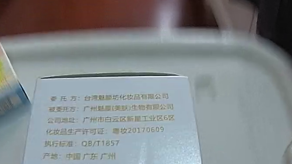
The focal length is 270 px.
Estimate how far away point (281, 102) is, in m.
0.21
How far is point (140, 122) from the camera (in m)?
0.09
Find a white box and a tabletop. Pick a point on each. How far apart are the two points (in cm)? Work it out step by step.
White box: pixel (111, 152), depth ≈ 8.5 cm
Tabletop: pixel (251, 104), depth ≈ 21.7 cm
Difference in the image plane ≈ 12.3 cm
Depth difference = 21.7 - 8.5 = 13.2 cm
Distance = sqrt(difference in the image plane^2 + depth difference^2) = sqrt(12.3^2 + 13.2^2) = 18.0 cm
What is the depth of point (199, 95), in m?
0.23
